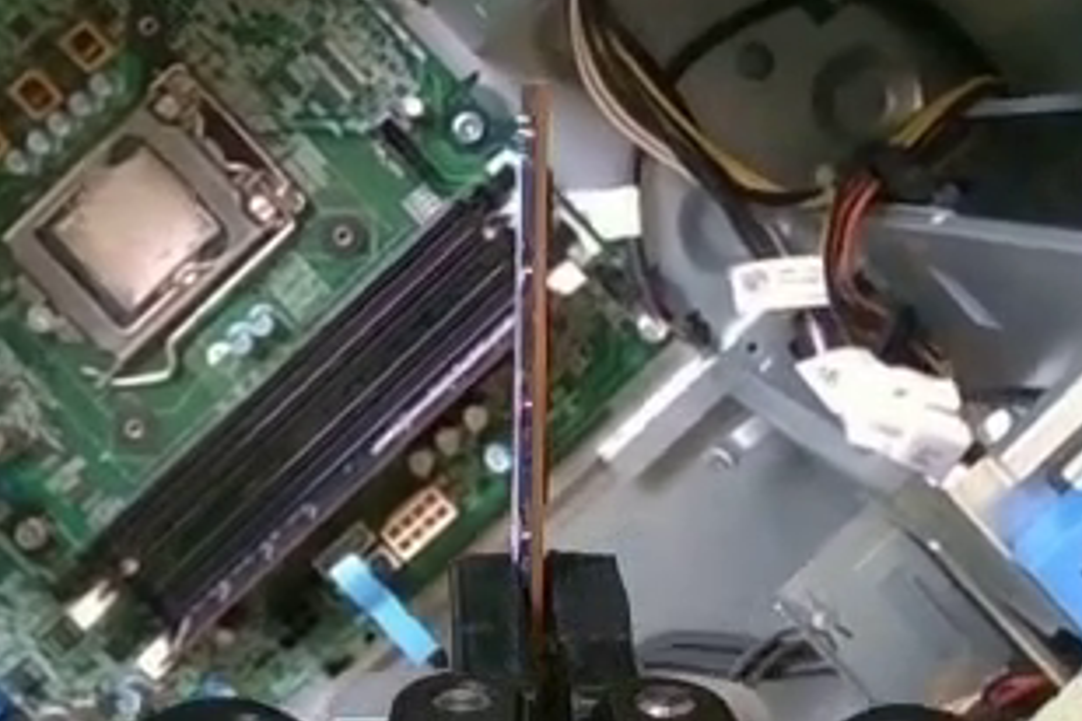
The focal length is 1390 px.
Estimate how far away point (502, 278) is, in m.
0.351
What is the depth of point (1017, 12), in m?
0.317
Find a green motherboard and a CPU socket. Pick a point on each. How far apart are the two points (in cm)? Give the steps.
Green motherboard: pixel (36, 169), depth ≈ 36.2 cm
CPU socket: pixel (176, 204), depth ≈ 36.0 cm
Offset in the image plane ≈ 3.8 cm
Depth offset = 36.2 − 36.0 = 0.2 cm
Total distance = √(offset in the image plane² + depth offset²) = √(3.8² + 0.2²) = 3.8 cm
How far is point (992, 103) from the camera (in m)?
0.330
